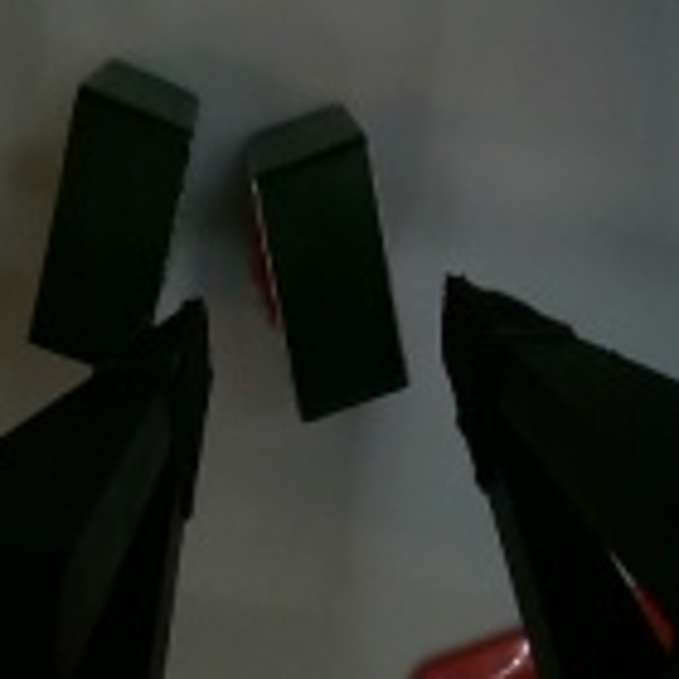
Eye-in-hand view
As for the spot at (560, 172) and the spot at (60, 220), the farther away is the spot at (560, 172).
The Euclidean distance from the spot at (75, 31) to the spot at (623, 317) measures 13.2 cm.
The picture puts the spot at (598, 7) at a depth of 16.1 cm.
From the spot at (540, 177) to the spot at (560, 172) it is 0.4 cm.
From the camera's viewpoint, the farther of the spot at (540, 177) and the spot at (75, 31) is the spot at (540, 177).
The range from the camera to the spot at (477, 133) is 16.5 cm.
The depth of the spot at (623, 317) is 18.2 cm.
